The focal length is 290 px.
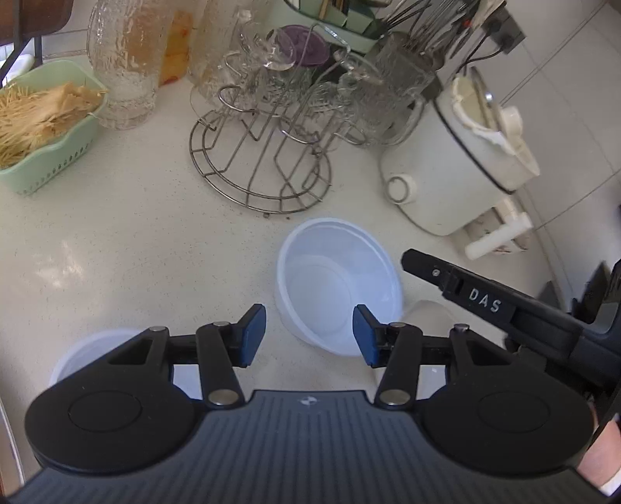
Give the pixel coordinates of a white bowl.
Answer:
(338, 287)

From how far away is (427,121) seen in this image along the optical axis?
31.5 cm

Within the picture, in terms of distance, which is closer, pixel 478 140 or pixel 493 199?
pixel 478 140

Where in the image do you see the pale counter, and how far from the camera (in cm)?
(136,240), 21.0 cm

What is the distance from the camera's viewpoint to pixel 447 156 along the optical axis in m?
0.302

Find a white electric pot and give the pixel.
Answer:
(454, 163)

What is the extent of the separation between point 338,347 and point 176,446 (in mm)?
178

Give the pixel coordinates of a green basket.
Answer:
(51, 128)

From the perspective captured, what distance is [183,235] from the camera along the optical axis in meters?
0.233

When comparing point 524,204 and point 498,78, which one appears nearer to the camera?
point 498,78

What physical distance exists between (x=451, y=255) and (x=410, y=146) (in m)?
0.175

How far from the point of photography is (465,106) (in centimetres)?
27.4

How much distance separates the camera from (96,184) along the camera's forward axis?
21.0cm

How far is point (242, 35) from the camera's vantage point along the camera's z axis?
0.730 feet

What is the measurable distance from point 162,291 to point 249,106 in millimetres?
194

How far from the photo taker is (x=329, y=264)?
28.9 centimetres

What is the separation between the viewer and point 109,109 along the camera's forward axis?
0.713 ft

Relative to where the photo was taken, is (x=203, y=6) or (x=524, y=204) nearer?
(x=203, y=6)

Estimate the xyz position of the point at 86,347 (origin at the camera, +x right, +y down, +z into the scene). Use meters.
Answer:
(-0.156, 0.073, 0.148)

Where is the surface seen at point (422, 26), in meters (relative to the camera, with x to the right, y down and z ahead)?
(0.189, -0.368, 0.365)
